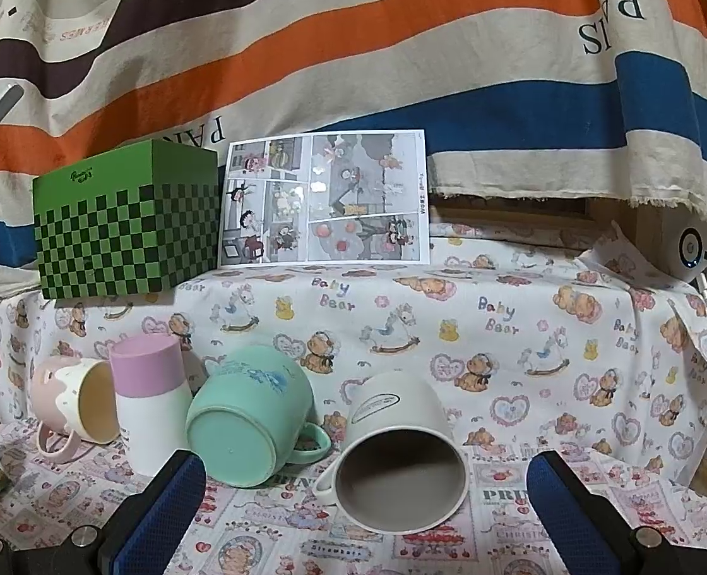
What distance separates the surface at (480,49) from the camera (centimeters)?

That's 30.4 cm.

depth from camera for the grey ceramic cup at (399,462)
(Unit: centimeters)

Close to 27.8 cm.

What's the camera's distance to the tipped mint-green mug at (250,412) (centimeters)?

24.3 cm from the camera.

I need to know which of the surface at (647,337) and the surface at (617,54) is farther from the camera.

The farther one is the surface at (647,337).

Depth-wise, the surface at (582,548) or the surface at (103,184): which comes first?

The surface at (582,548), it seems.

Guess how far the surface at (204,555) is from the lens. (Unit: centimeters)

18.6 cm from the camera.

